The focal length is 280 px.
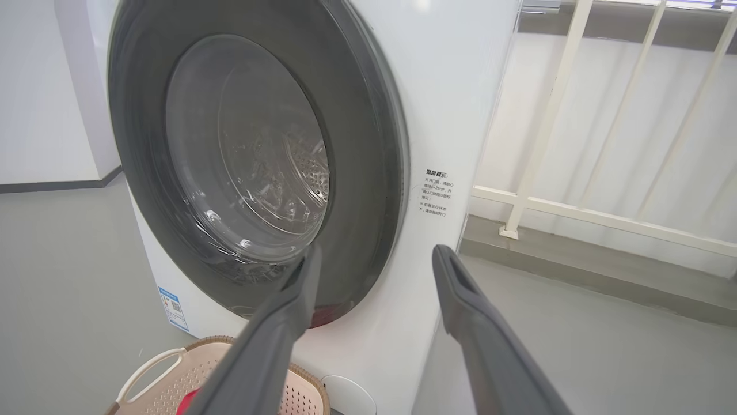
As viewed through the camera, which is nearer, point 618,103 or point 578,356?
point 578,356

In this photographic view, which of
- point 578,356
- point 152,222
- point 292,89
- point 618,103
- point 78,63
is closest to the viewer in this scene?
point 292,89

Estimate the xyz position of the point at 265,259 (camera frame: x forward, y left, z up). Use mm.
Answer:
(461, 167, -44)

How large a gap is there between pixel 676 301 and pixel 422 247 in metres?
1.183

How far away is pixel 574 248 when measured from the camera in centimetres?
114.6

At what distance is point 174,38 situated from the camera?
1.099ft

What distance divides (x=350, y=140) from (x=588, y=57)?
113.6 centimetres

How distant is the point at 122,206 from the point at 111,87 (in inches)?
47.80

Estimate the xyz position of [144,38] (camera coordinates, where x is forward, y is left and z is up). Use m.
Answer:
(0.342, 0.283, 0.246)

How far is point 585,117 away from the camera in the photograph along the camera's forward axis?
3.283 feet

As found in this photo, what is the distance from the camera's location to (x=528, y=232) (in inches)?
48.73

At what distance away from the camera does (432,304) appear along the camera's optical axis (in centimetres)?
35.0

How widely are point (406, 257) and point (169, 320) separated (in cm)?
65.6

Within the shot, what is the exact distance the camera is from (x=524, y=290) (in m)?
0.983

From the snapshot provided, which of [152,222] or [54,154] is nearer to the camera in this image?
[152,222]

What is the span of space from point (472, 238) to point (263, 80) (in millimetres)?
993

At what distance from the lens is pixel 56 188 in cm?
142.5

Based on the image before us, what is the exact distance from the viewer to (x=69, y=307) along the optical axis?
0.729 meters

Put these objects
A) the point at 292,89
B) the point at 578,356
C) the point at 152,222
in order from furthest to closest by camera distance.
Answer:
the point at 578,356
the point at 152,222
the point at 292,89

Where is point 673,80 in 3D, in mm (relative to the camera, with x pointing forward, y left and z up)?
(882, -1032, 512)

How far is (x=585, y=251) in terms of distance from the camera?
44.36 inches

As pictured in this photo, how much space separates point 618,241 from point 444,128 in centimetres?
129.3

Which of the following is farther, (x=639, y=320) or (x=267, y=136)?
(x=639, y=320)
